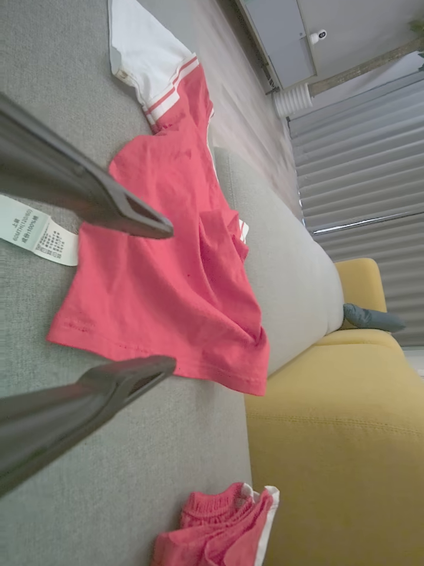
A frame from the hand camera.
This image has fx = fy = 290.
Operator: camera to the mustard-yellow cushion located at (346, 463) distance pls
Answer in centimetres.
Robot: 45.8
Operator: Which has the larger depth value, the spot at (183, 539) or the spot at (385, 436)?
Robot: spot at (385, 436)
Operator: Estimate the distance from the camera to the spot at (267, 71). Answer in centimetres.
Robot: 309.8
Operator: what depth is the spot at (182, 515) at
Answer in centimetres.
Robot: 23.3
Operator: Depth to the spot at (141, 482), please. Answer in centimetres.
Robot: 21.0
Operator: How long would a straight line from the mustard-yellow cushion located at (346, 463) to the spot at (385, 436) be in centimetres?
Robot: 7.3
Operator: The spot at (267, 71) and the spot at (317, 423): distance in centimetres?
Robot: 358.9
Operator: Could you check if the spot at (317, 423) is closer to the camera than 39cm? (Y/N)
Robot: N
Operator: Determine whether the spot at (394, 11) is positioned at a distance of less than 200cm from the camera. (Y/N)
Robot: N
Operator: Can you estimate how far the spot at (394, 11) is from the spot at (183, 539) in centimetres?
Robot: 390.3
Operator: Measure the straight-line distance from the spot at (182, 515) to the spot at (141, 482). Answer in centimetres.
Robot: 5.7
